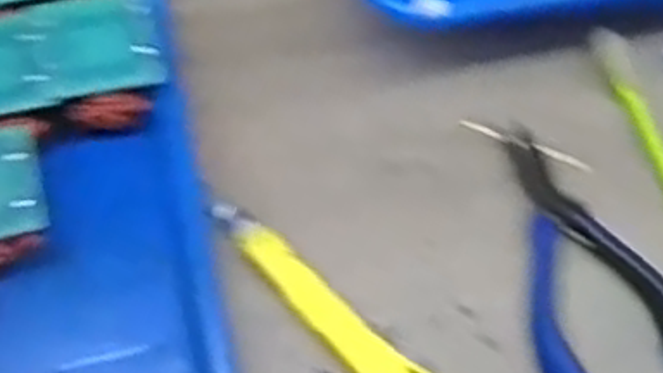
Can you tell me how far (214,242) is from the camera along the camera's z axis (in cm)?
48.1

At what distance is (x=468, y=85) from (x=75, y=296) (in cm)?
20.1

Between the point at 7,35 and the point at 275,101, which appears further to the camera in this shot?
the point at 275,101

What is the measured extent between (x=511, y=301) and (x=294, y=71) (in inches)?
5.73

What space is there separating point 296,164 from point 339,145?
0.073 feet

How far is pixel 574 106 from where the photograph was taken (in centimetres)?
51.0

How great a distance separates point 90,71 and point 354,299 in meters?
0.148

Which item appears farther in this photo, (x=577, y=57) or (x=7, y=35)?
(x=577, y=57)

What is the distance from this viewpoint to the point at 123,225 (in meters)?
0.482

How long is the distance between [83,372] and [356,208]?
0.137m

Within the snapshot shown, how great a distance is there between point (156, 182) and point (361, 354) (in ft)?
0.373

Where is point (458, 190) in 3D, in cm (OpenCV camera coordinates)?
(5.7, 0.2, 50.7)

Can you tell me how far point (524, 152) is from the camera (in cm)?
50.8

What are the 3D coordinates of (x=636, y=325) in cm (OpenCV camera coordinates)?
(12.9, 5.9, 47.6)

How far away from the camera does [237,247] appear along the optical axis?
1.583ft

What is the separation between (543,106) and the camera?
0.512 meters

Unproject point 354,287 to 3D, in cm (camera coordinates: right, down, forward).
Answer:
(1.0, 4.4, 49.3)

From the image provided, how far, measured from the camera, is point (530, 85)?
0.517 metres

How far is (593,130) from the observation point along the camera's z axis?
19.90 inches

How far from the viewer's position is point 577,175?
0.500 meters
